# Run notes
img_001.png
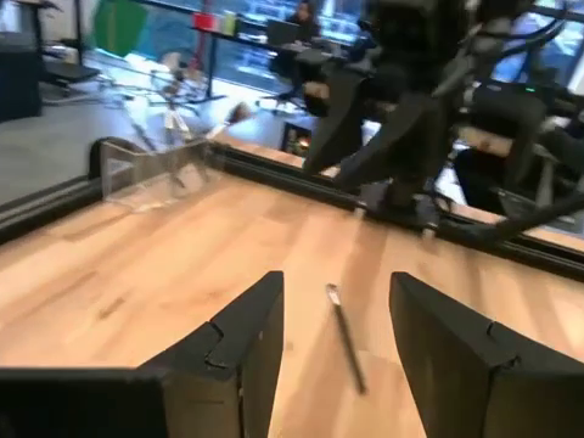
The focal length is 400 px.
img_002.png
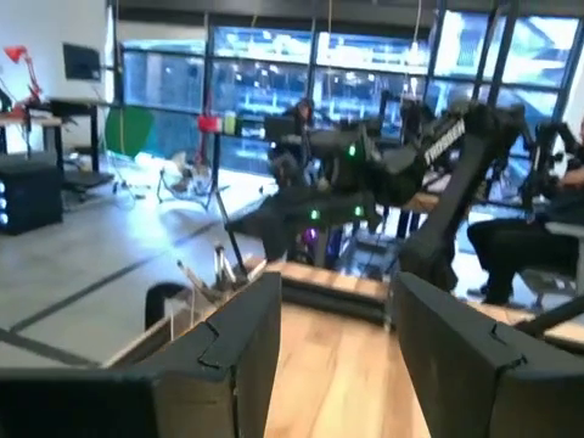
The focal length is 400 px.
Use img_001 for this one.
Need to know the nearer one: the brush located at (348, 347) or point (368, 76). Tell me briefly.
Point (368, 76).
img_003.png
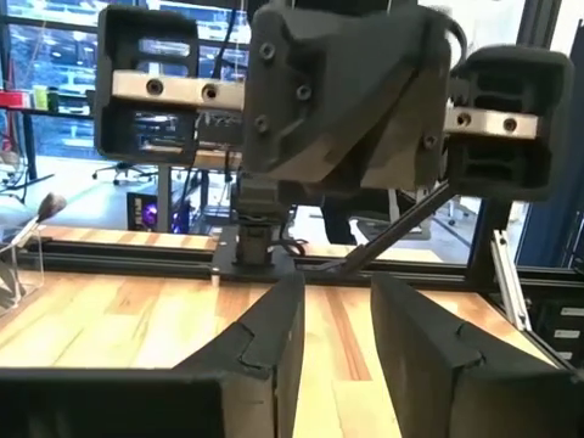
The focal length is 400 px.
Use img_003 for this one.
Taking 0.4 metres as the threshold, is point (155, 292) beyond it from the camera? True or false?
True.
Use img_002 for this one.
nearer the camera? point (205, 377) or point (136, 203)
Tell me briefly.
Point (205, 377) is closer to the camera.
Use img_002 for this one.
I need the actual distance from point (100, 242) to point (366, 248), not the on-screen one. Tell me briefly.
They're about 2.028 metres apart.
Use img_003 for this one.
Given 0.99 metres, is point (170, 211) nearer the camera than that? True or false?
False.
